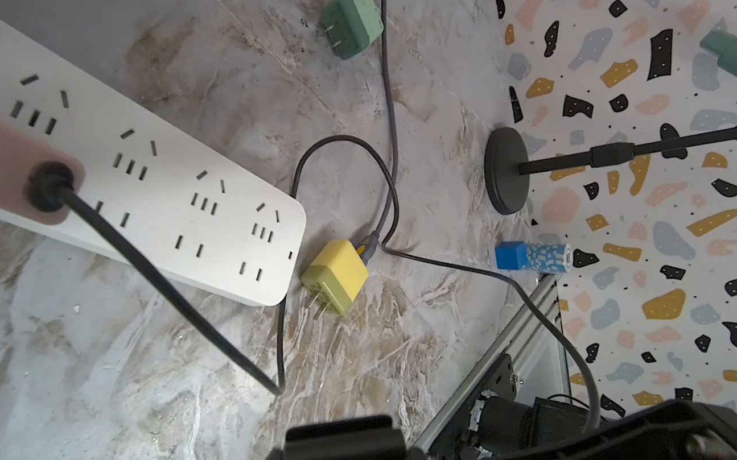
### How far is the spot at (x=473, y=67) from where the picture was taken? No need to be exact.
52 cm.

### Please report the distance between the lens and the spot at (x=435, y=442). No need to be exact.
43 cm.

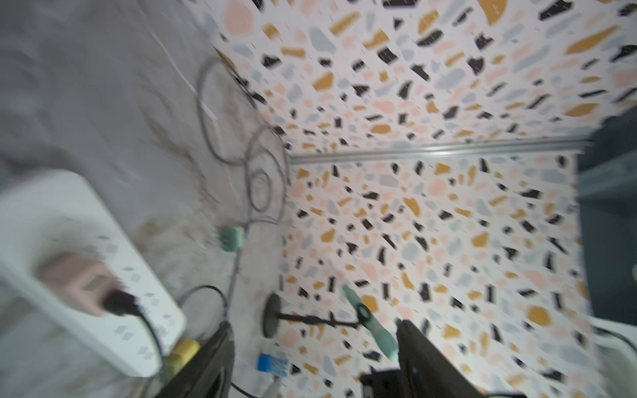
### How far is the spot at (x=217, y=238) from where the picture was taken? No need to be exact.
43 cm.

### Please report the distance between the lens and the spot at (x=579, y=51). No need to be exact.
44 cm.

